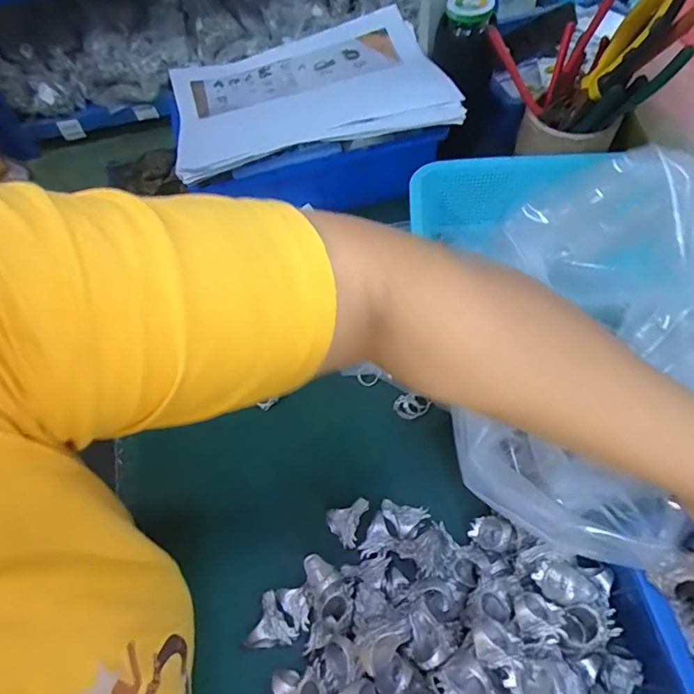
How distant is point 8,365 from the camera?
0.481 feet

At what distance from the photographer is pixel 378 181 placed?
0.582 m

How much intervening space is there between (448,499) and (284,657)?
17.6 centimetres

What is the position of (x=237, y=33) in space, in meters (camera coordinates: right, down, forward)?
(-0.554, -1.592, 2.428)

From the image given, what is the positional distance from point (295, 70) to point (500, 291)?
520 mm

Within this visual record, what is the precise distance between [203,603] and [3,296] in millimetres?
321

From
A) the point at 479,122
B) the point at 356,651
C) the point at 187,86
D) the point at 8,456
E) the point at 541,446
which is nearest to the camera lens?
the point at 8,456

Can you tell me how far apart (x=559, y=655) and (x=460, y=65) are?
0.564 metres

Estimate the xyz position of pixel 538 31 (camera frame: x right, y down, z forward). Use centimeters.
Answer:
(23.9, -39.4, 59.7)

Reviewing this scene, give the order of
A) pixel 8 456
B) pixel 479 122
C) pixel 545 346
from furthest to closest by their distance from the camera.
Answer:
pixel 479 122 > pixel 545 346 > pixel 8 456

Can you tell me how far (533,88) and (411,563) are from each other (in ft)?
1.795

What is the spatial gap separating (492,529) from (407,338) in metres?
0.211

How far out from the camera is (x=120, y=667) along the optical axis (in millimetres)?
208

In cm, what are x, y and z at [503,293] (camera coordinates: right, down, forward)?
(7.6, -2.6, 23.1)

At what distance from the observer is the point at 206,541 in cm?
39.2

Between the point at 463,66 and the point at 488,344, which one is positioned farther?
the point at 463,66

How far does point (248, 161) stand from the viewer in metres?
0.512

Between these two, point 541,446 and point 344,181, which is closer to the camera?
point 541,446

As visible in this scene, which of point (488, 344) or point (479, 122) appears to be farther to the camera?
point (479, 122)

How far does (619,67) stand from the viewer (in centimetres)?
45.3

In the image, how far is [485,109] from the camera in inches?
22.57

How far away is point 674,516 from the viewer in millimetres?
260

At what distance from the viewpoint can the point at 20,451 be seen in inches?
6.10
